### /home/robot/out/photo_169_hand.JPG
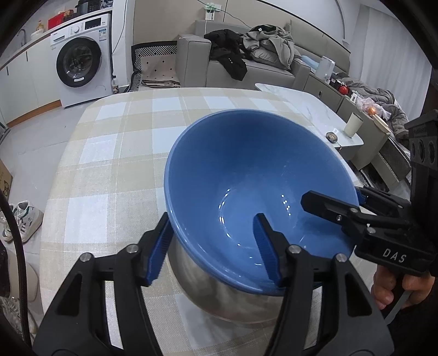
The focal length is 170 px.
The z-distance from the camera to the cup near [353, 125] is 861 mm.
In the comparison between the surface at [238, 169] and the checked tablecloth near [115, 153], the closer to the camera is the surface at [238, 169].
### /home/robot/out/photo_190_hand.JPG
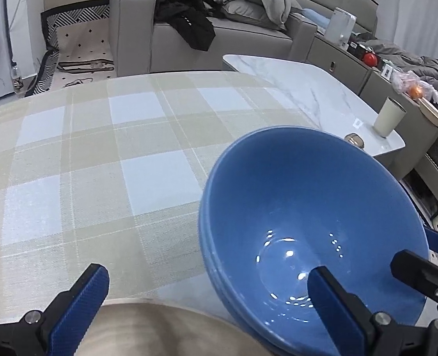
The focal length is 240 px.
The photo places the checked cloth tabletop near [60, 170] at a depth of 287 mm.
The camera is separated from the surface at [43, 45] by 1619 mm.
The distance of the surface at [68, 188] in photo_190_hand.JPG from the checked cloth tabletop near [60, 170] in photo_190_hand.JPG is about 35 mm.
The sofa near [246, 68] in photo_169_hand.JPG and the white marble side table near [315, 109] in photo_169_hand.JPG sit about 1061 mm from each other.
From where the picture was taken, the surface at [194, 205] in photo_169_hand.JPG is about 144 mm away.
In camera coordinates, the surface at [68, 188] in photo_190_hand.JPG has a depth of 277 mm.
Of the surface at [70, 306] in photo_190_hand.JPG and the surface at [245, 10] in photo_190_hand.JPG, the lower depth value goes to the surface at [70, 306] in photo_190_hand.JPG.
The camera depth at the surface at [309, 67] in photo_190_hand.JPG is 1391 mm.
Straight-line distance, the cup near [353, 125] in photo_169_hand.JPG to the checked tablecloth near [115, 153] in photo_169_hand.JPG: 1392 mm.
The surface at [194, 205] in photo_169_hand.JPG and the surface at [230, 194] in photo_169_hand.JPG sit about 63 mm from each other.
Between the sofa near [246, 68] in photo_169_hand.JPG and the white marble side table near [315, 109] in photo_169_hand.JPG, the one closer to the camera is the white marble side table.
